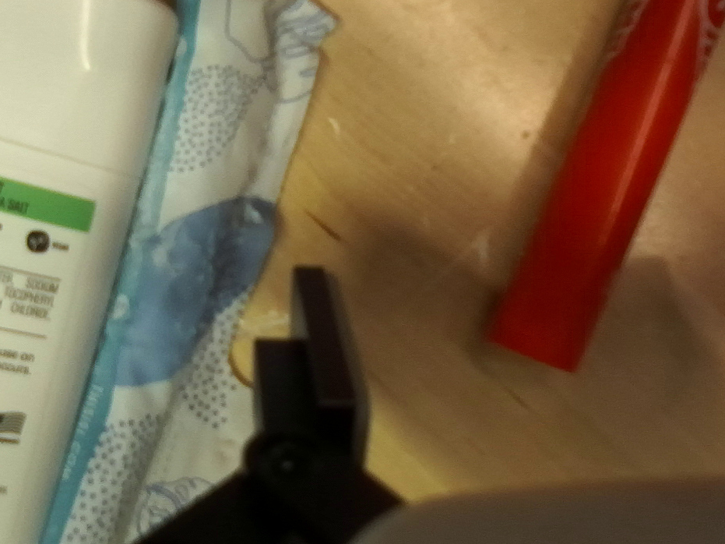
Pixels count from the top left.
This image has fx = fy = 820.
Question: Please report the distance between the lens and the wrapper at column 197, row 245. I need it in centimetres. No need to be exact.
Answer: 15

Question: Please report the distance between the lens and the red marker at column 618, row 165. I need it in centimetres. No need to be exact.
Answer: 17

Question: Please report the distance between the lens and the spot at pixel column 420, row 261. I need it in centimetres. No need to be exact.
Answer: 18

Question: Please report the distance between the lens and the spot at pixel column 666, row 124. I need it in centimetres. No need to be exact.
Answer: 17

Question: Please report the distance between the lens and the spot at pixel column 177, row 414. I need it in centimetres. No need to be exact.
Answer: 16

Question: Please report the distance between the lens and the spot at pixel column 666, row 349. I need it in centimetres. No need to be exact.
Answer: 19

